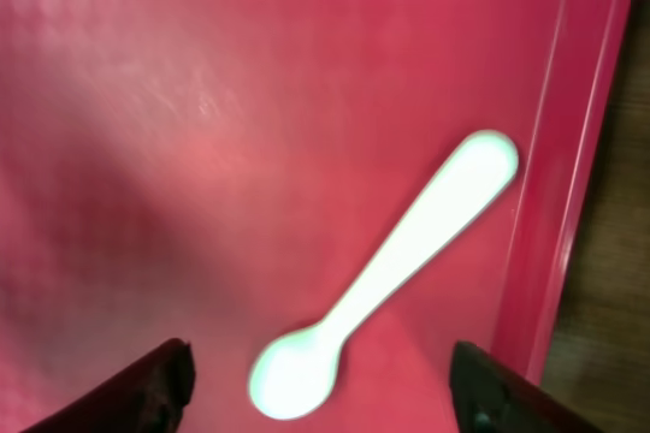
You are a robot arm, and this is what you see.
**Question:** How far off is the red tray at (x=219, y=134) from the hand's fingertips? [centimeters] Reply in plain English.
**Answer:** The fingertips are 11.6 cm from the red tray.

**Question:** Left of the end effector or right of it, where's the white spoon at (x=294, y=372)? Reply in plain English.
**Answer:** Pretty sure it's left.

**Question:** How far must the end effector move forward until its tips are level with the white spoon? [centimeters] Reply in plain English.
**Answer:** About 5.8 cm.

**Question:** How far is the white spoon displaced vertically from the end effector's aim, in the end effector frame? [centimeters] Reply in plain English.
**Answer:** Around 6.5 cm down, I think.

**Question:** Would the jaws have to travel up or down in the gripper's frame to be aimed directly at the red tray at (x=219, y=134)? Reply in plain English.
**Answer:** The gripper should go up.

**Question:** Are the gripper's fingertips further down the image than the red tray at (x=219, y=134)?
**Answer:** Yes.

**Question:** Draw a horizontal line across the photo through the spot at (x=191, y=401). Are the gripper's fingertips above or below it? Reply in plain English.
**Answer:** The gripper's fingertips appear above the spot at (x=191, y=401) in the photo.

